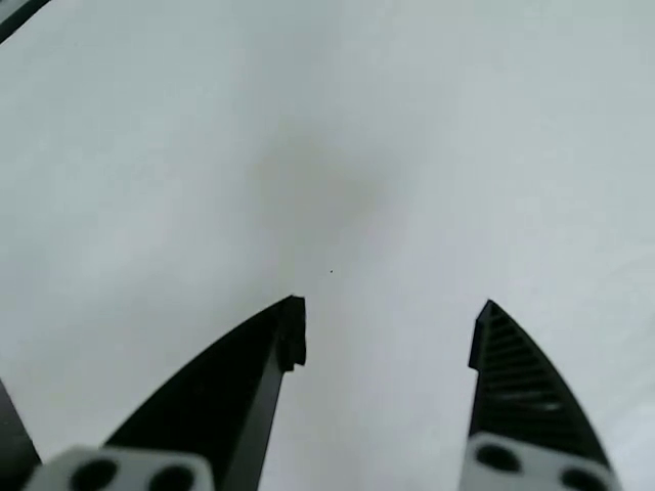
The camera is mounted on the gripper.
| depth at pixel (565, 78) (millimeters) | 231 |
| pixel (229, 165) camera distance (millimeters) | 247 |
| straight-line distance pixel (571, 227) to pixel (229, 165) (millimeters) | 170 |
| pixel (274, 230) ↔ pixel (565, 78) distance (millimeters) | 164 |
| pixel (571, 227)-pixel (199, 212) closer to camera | pixel (571, 227) |
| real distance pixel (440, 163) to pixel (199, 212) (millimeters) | 126 |
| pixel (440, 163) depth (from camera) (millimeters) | 229 |
